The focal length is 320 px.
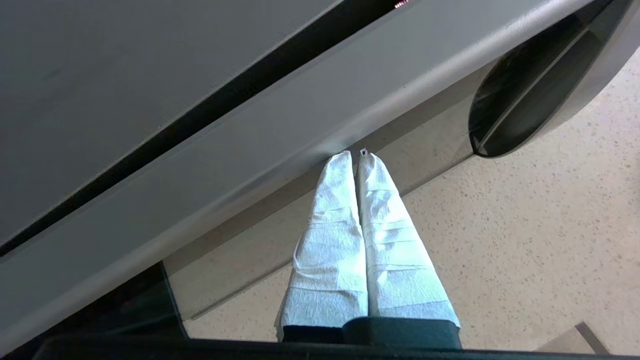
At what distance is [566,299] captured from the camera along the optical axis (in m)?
0.324

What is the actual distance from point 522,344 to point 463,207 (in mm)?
148

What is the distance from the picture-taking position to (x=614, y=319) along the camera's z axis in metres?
0.313

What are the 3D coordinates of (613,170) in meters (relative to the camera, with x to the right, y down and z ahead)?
(0.309, -0.011, 0.338)

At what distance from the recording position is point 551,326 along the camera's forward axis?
32.2 cm

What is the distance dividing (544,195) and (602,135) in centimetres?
9.2

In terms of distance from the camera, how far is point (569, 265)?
1.080ft

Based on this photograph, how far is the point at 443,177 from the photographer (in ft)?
1.231

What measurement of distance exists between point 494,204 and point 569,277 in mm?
100

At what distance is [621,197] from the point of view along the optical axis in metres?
0.331

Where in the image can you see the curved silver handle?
(530, 90)

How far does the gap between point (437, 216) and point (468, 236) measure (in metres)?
0.039

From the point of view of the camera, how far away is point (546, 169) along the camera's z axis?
35.1 centimetres

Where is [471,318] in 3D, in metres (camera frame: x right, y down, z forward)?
(0.158, 0.145, 0.337)

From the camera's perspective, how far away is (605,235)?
32.8 cm
